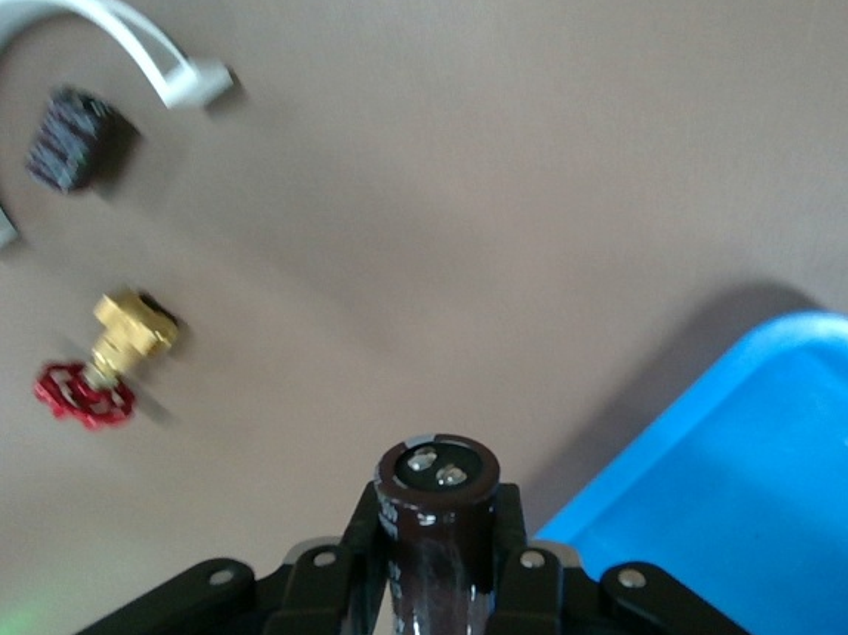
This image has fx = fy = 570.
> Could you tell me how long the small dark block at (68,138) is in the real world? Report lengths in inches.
Looks like 2.0in.
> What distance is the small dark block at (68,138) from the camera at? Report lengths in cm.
Close to 28.0cm.
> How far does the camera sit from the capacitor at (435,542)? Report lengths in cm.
12.8cm from the camera.
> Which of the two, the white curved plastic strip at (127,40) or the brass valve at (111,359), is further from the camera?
The brass valve is farther.
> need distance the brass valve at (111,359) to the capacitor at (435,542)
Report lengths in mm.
It's about 269mm.
